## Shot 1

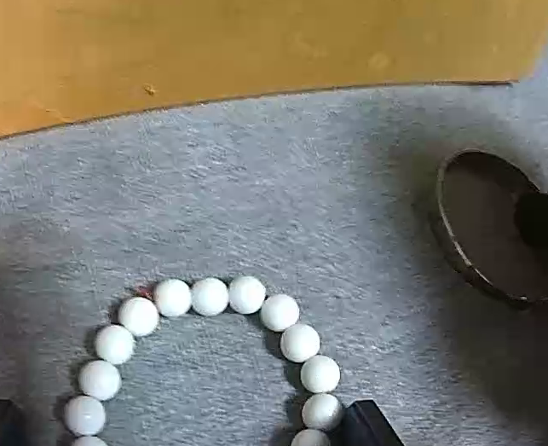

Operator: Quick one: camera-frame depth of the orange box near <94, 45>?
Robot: 0.138 m.
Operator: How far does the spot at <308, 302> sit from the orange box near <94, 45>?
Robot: 0.094 m.
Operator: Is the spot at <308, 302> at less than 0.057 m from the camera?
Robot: No.
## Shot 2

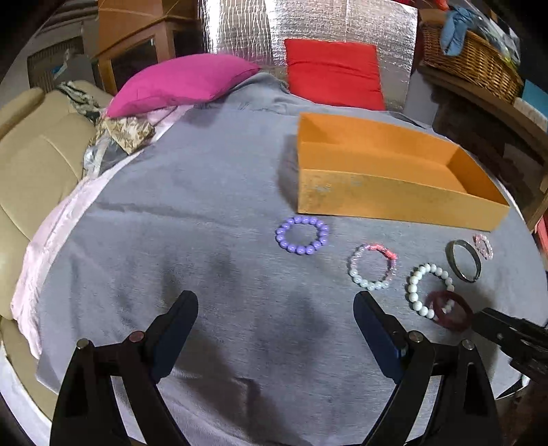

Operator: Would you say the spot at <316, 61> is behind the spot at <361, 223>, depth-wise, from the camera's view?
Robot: Yes.
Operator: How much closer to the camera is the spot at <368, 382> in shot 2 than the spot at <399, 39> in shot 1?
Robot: 0.052 m.
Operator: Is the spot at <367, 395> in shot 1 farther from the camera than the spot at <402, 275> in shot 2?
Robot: No.
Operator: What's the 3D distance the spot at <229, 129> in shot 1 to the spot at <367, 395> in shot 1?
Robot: 0.094 m.
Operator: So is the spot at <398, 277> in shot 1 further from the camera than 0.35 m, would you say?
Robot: No.
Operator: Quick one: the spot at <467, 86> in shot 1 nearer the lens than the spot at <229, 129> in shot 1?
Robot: No.
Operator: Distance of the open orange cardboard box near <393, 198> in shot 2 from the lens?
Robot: 0.209 m.
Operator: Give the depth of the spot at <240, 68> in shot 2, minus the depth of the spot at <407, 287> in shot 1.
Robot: 0.322 m.
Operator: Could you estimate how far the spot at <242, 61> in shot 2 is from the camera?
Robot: 0.495 m.
